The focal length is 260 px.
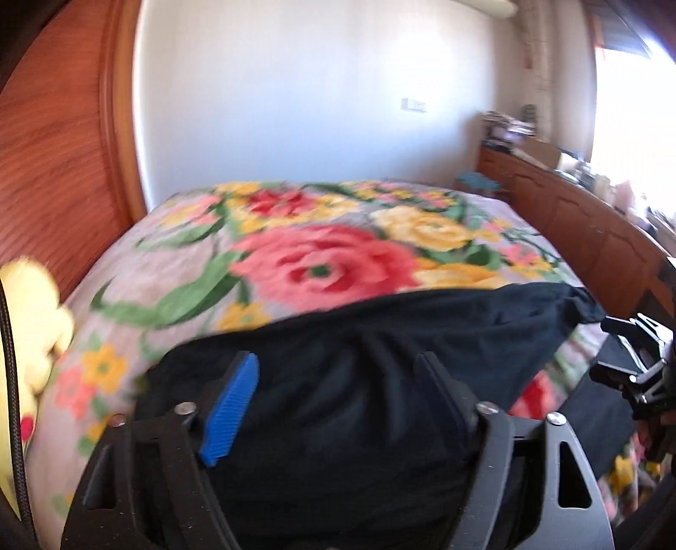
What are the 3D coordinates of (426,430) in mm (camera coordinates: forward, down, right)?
(246, 152, 98)

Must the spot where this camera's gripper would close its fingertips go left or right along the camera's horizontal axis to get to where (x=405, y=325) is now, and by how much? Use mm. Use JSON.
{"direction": "right", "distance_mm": 101}

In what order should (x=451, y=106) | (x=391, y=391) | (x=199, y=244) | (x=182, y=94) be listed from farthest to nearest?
(x=451, y=106), (x=182, y=94), (x=199, y=244), (x=391, y=391)

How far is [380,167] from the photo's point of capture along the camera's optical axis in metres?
1.53

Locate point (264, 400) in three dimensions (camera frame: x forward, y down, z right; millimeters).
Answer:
(272, 125, -80)

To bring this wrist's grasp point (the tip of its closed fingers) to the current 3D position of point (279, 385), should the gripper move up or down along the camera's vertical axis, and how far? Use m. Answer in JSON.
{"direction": "down", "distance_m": 0.077}

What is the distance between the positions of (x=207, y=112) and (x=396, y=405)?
5.400 ft

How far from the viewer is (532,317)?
0.40 meters

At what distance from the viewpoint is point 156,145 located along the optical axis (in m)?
1.16

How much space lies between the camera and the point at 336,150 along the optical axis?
142.7 cm

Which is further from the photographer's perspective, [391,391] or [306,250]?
[306,250]

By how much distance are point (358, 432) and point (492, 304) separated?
13.02 inches

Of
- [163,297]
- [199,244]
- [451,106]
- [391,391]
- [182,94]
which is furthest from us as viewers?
[451,106]

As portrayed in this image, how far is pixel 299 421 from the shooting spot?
25.8 cm

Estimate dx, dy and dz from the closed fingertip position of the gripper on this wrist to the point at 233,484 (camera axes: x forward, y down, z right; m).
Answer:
(0.058, 0.152, -0.097)

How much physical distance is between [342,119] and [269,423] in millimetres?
1554

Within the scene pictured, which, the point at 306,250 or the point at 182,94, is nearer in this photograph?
the point at 306,250

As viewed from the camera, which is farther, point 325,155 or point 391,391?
point 325,155

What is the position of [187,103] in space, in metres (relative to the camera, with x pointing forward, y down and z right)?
(1.069, -1.072, -0.857)

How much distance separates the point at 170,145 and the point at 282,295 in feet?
4.87

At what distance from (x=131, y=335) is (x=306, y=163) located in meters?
1.41

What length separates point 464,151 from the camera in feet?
4.99

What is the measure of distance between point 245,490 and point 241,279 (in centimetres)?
34.6

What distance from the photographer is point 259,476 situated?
0.20 m

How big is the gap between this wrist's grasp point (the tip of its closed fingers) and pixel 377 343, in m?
0.22

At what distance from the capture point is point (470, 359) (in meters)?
0.33

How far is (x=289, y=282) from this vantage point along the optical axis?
17.78 inches
